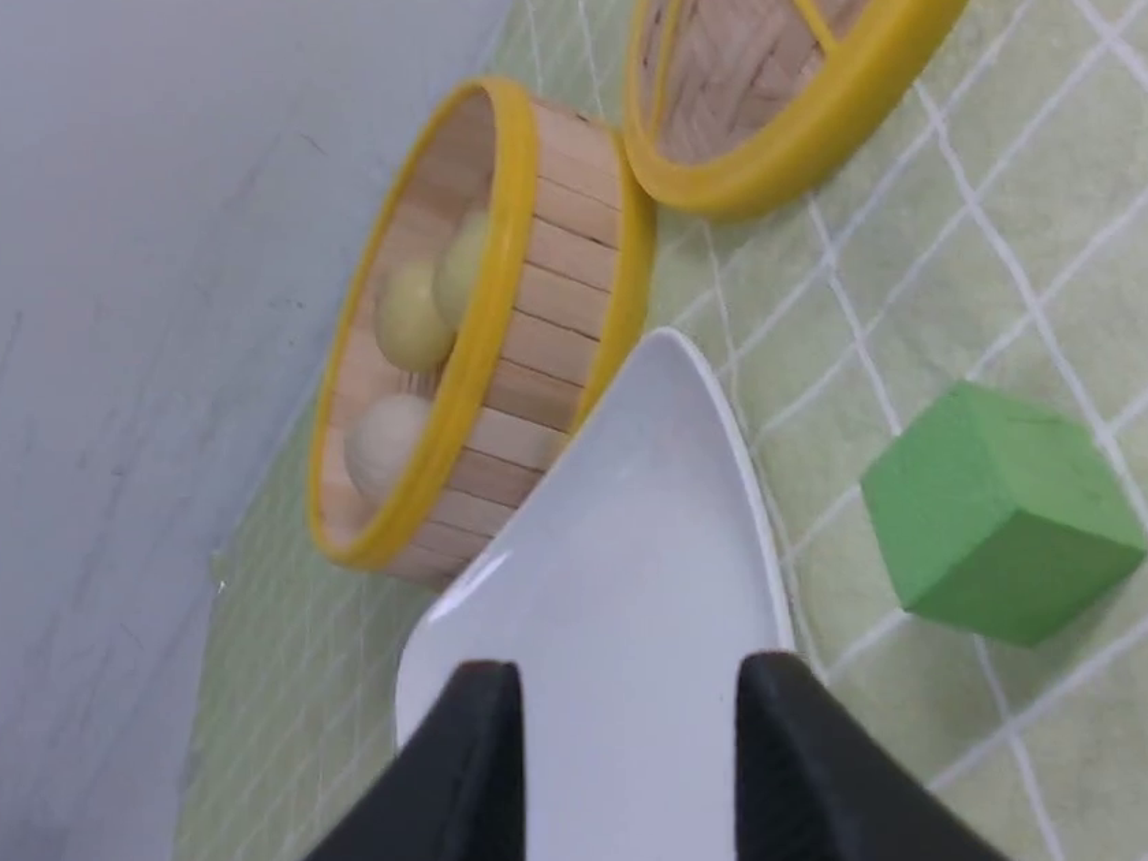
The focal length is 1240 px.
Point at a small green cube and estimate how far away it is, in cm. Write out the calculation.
Pixel: (1006, 525)
Endpoints: (916, 418), (1072, 617)
Size in the image = √((1072 − 916)² + (617 − 418)²) = 253 px
Physical size ≈ 5.0 cm
Depth = focal length × physical size / size in the image = 1240 × 5.0 / 253 = 24.5 cm
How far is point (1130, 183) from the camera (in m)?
0.272
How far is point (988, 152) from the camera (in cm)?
31.8
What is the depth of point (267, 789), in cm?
76.5
